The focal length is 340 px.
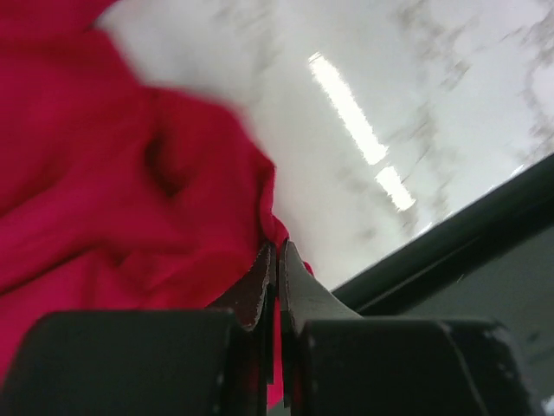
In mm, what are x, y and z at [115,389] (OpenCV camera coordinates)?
(-15, 16, 30)

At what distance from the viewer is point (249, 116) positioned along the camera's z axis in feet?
0.48

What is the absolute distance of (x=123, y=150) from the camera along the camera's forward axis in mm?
140

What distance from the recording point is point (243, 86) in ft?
0.47

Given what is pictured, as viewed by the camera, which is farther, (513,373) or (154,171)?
(154,171)

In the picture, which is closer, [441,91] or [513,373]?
[513,373]

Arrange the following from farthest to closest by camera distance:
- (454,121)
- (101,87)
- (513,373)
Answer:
(454,121) → (101,87) → (513,373)

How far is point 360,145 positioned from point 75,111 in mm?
119

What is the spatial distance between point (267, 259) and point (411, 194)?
84 millimetres

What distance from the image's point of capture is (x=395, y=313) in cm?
18.7

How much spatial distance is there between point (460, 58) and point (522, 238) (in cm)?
10.0

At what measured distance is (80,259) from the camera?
15.2 centimetres

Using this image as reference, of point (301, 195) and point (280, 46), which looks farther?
point (301, 195)

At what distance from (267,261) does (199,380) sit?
9.0 centimetres

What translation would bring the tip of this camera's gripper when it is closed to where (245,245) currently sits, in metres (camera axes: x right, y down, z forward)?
(-0.015, -0.002, 0.004)

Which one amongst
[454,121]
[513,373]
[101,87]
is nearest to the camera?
[513,373]

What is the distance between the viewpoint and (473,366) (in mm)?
30

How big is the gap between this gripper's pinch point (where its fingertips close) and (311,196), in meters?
0.03

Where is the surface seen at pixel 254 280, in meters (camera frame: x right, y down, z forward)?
(-0.008, 0.021, 0.101)

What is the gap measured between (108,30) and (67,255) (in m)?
0.10

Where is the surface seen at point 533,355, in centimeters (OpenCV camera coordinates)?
(14.9, 8.6, 19.8)

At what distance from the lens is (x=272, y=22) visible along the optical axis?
0.14 metres

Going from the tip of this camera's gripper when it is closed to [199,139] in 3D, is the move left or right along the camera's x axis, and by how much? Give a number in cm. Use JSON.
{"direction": "left", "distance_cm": 3.3}

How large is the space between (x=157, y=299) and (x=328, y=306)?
0.349ft

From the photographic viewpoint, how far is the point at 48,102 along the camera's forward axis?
0.425 ft

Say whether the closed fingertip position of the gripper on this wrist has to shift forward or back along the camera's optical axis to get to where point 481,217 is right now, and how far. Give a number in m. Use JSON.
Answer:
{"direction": "forward", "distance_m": 0.023}

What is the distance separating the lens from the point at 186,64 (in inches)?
5.45
